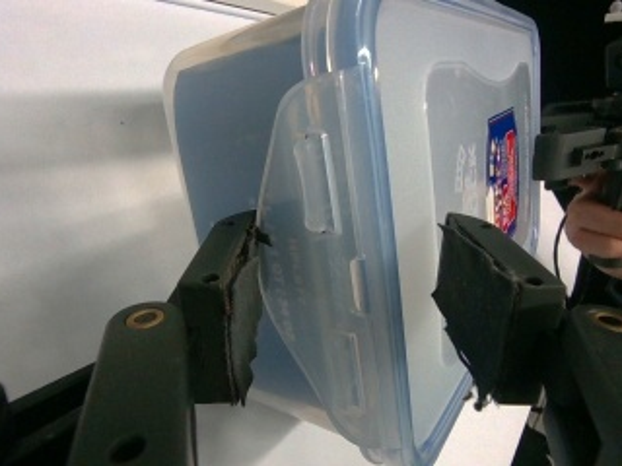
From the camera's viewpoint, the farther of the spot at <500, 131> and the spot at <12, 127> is the spot at <500, 131>.
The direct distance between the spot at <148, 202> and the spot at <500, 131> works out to 15.2 cm.
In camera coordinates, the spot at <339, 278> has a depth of 9.5 cm.
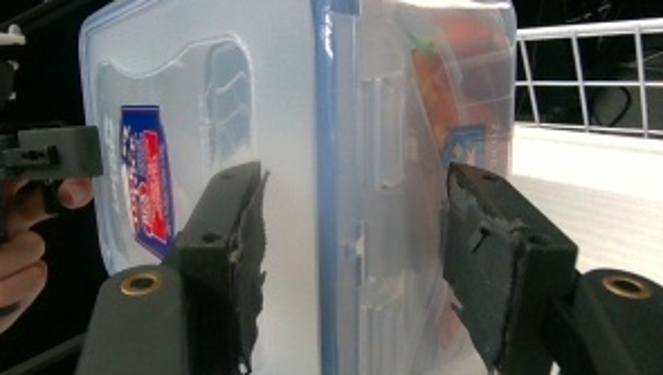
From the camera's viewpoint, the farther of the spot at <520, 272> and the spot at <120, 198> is the spot at <120, 198>.
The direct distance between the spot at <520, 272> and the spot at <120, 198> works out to 20.1 cm.
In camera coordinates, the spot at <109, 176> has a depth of 23.4 cm.
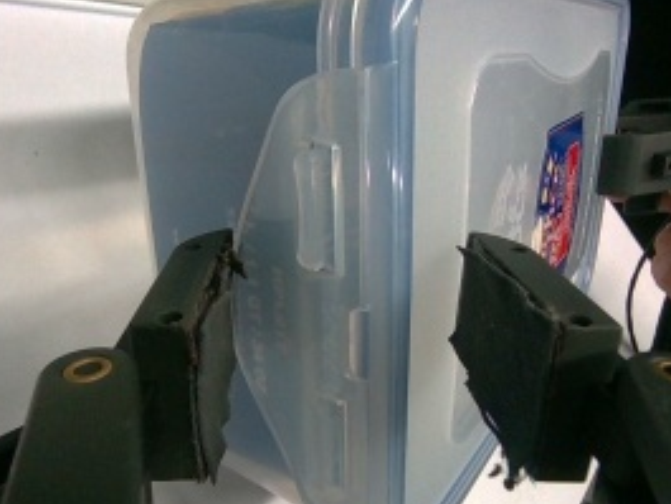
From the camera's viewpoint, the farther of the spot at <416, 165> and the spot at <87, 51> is the spot at <87, 51>.
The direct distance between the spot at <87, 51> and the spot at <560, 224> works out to 19.6 cm.
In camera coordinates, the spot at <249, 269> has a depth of 11.3 cm.
